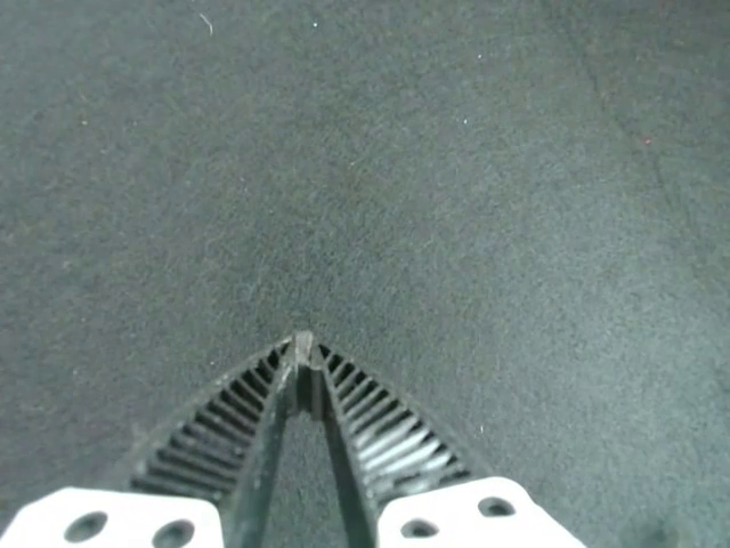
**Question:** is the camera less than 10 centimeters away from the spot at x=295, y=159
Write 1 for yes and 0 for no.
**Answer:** 0

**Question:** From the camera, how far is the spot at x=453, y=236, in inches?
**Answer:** 7.7 inches

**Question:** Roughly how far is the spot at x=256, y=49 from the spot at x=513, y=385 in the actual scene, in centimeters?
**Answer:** 16.8 centimeters

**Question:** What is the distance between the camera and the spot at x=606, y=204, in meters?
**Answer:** 0.208 meters

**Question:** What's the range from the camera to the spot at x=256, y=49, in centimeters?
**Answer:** 22.0 centimeters

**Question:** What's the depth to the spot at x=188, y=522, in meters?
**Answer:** 0.072 meters

